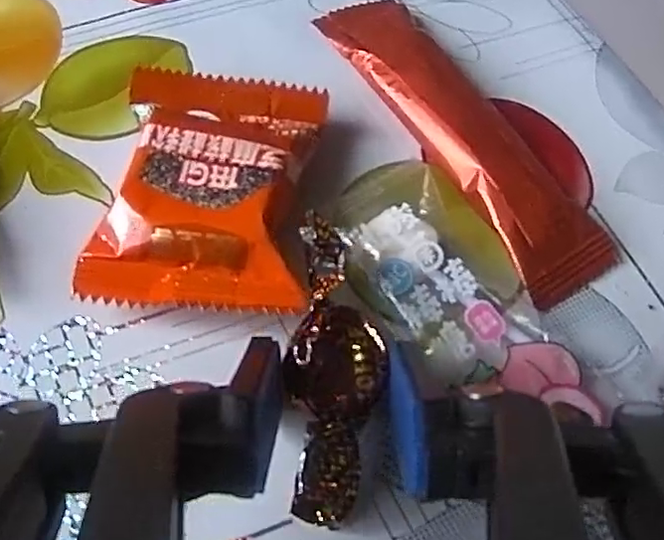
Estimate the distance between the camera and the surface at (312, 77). 23.3 cm.
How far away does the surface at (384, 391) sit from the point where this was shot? 15.8 cm.
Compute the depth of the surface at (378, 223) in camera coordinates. 19.7 cm.
